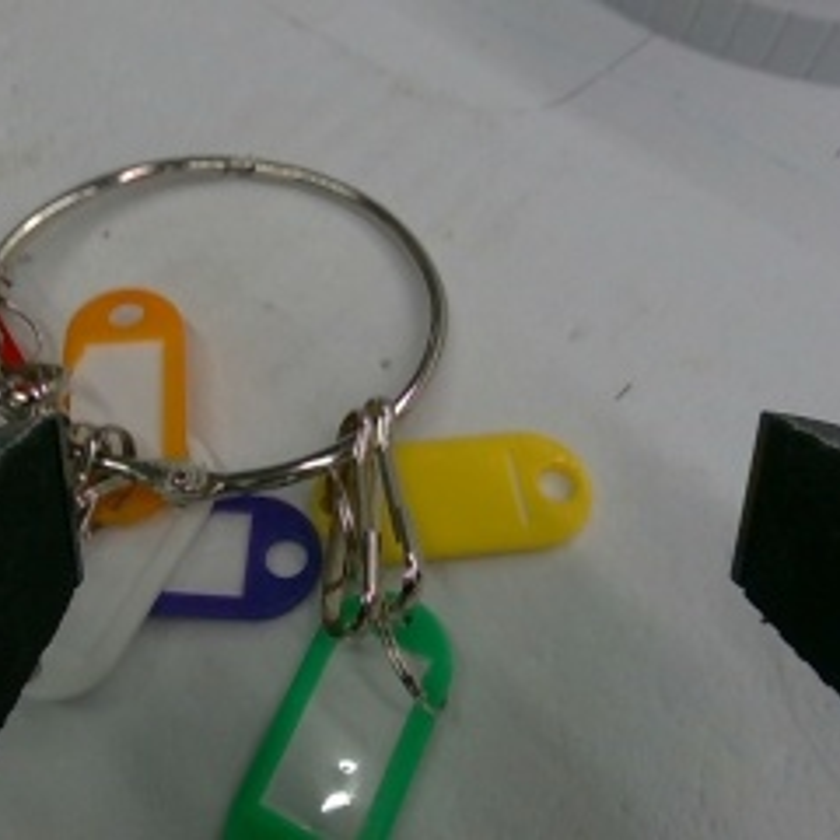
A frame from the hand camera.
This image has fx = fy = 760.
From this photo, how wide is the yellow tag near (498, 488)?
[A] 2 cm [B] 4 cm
[A]
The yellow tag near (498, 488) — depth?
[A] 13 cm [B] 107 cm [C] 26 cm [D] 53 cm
[A]
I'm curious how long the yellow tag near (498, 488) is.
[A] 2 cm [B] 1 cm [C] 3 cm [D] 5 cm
[C]
